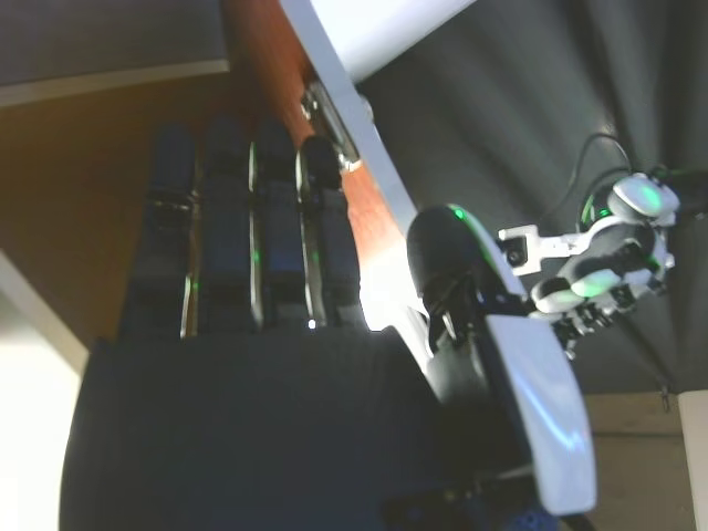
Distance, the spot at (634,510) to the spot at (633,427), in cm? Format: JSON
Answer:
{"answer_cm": 45.8}
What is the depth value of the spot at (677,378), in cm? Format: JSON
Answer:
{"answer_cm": 79.5}
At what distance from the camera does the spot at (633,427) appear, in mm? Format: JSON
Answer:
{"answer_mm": 1791}
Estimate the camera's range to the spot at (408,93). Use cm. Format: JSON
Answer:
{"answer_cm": 80.3}
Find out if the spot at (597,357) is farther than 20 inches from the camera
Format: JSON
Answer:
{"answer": true}
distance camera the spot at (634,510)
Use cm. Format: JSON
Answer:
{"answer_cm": 148.2}
